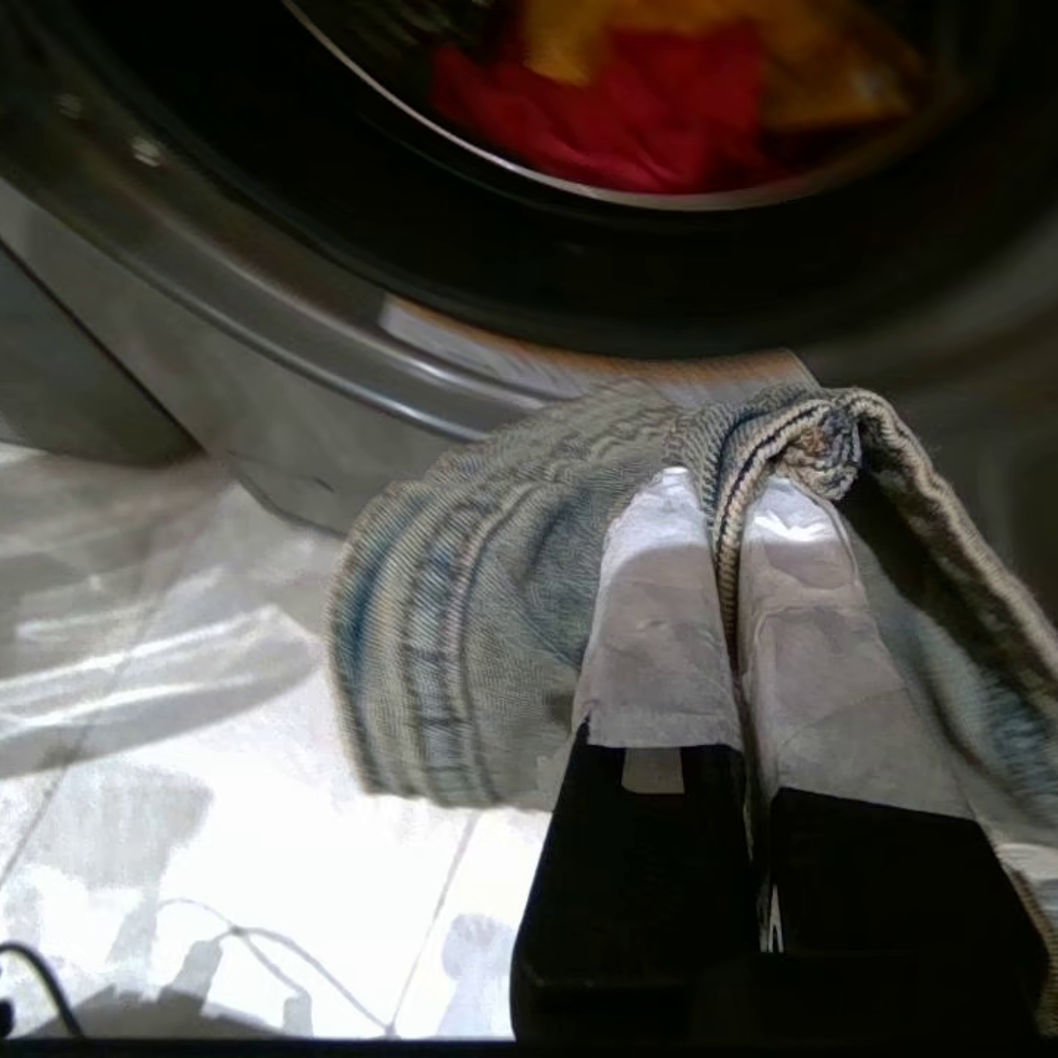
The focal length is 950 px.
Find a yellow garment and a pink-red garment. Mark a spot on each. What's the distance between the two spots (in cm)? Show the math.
Yellow garment: pixel (842, 63), depth ≈ 56.7 cm
Pink-red garment: pixel (653, 130), depth ≈ 51.3 cm
Gap across the image ≈ 13.1 cm
Depth gap = 56.7 - 51.3 = 5.4 cm
Total distance = √(gap across the image² + depth gap²) = √(13.1² + 5.4²) = 14.2 cm
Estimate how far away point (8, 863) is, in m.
0.723
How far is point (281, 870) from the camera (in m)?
0.717
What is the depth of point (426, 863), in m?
0.715
